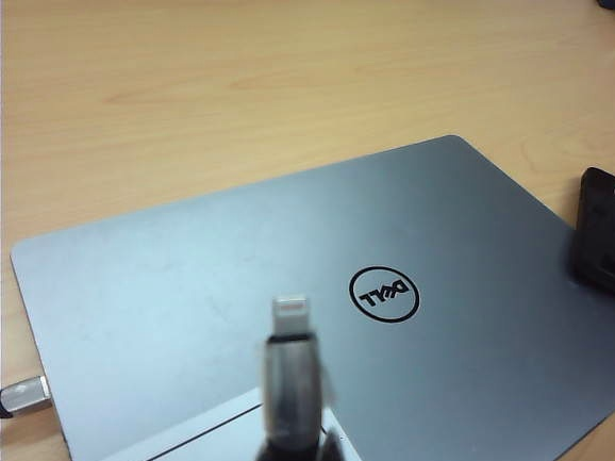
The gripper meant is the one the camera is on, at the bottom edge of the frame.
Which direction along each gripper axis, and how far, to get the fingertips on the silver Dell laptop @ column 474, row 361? right by 7.2 cm, down by 8.9 cm and forward by 12.8 cm
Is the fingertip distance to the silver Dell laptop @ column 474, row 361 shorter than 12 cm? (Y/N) N
